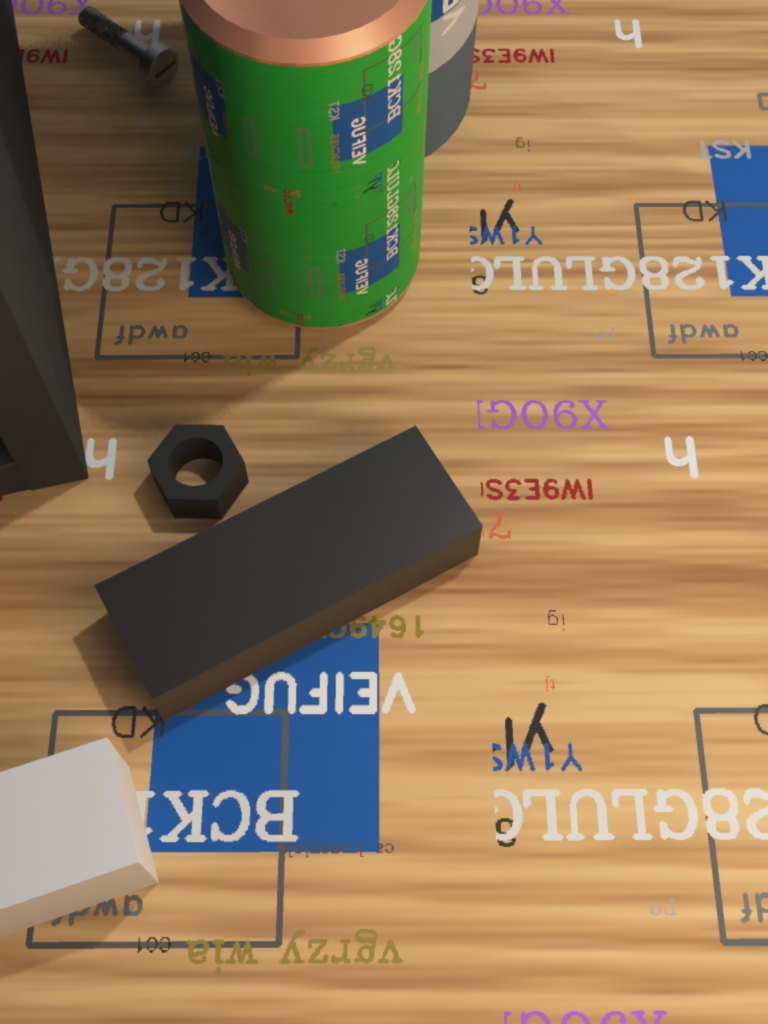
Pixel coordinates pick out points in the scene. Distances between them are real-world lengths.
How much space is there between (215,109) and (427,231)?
0.375 ft

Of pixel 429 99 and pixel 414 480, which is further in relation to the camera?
pixel 429 99

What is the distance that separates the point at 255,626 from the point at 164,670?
2.7cm

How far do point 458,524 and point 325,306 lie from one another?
89mm

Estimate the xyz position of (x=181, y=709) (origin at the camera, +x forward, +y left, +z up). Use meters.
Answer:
(0.349, 0.058, -0.056)

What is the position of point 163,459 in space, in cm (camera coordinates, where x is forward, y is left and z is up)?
(37.1, 6.7, 1.6)

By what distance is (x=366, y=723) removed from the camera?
34.9 centimetres

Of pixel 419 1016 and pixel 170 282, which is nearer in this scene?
pixel 419 1016

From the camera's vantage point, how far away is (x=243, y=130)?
0.327 metres

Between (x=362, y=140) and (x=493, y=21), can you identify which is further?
(x=493, y=21)

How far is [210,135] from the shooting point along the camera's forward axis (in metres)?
0.345

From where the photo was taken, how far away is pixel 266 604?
0.343 meters

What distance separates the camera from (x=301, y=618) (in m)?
0.341

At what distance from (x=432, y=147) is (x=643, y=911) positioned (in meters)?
0.267

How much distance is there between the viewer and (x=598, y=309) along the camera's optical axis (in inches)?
16.20

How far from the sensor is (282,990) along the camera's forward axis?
0.318 meters

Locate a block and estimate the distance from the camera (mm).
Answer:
(289, 570), 347 mm

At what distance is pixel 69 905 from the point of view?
1.044 ft
